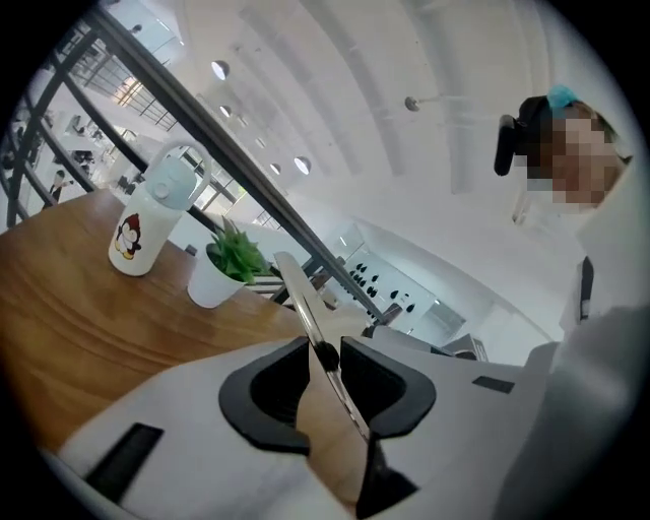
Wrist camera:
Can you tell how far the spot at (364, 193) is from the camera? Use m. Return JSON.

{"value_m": 3.6}

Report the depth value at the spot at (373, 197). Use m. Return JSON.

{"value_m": 3.4}

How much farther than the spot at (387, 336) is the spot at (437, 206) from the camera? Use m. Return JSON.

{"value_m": 2.3}

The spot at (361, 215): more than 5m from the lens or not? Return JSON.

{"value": false}

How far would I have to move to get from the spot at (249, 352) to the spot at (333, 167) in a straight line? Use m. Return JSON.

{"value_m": 5.7}

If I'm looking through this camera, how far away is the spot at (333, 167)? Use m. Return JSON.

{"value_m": 4.7}

